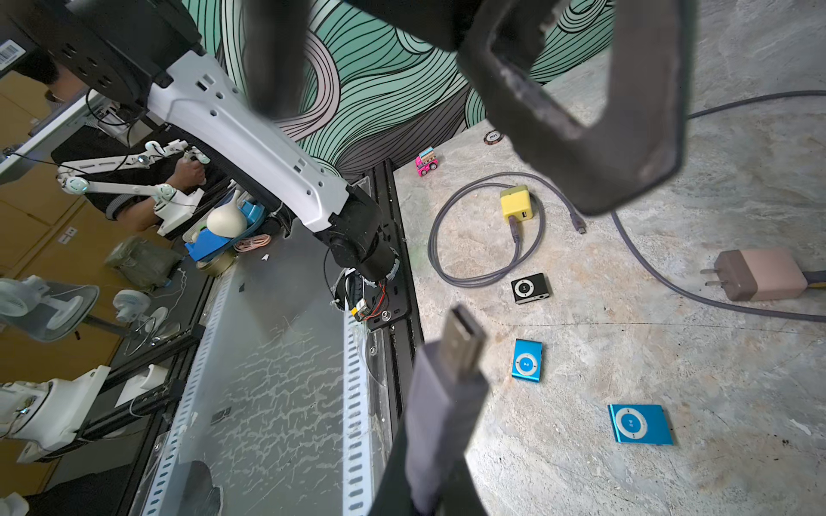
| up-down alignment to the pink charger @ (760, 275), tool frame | 4.4 centimeters down |
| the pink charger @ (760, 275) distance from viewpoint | 26.0 centimeters |
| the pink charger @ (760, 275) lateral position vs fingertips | 30.4 centimeters right |
